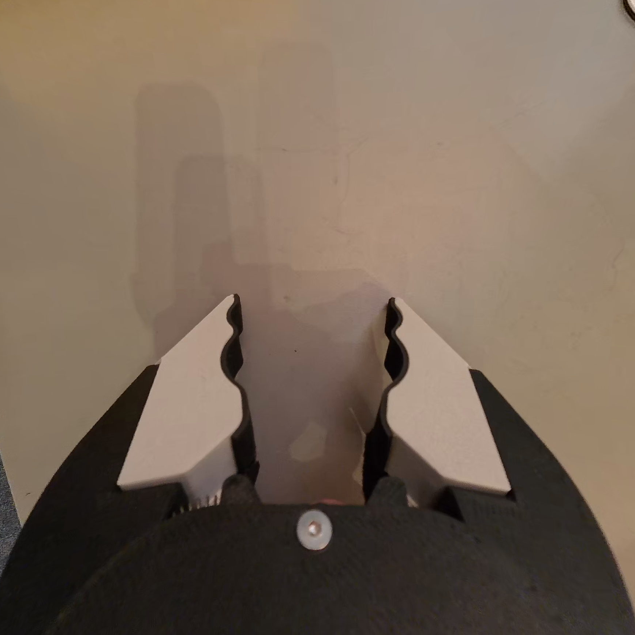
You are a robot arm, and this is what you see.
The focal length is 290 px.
The difference in camera distance, the plain beige bench at column 456, row 166 minus the spot at column 58, row 379, is 4 centimeters.
The range from the camera to the spot at column 432, row 51 is 20 centimeters.
The distance from the camera to the spot at column 379, row 23 comes out to 21 centimeters.
Judging by eye, the spot at column 431, row 67 is 20 centimeters from the camera.
The straight-line distance between the plain beige bench at column 456, row 166 and the spot at column 432, row 51 is 9 centimeters.
The camera sees the spot at column 275, row 216 at a depth of 17 centimeters.
